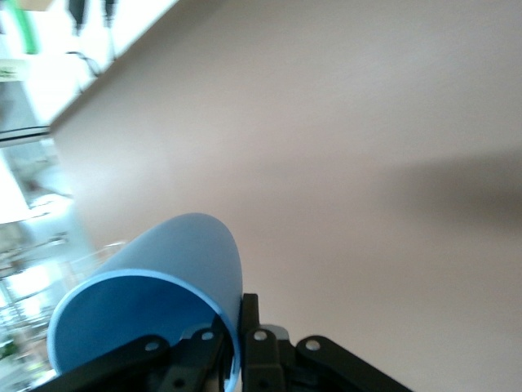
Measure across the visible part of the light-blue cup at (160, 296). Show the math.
True size ~ 6.4 cm
Edge pixels: (75, 288), (239, 305)
Apparent size = sqrt((239 - 75)**2 + (305 - 288)**2) = 165 px
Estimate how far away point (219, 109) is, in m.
0.530
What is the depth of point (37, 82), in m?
1.075
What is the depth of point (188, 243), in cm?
13.8
